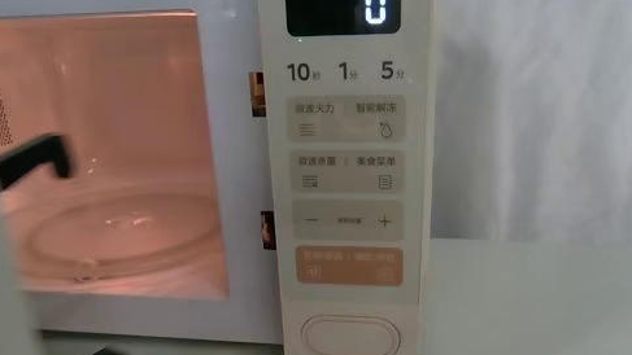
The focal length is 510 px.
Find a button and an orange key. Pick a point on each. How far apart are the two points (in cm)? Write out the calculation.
Button: pixel (352, 338), depth ≈ 29.8 cm
Orange key: pixel (349, 267), depth ≈ 28.1 cm
Offset across the image ≈ 4.2 cm
Depth offset = 29.8 - 28.1 = 1.7 cm
Distance = √(offset across the image² + depth offset²) = √(4.2² + 1.7²) = 4.5 cm
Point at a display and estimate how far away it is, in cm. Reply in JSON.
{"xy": [341, 7], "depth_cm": 23.1}
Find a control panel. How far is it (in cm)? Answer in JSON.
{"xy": [344, 162], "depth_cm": 25.8}
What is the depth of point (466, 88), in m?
0.562
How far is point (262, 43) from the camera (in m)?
0.242
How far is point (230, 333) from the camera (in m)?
0.339
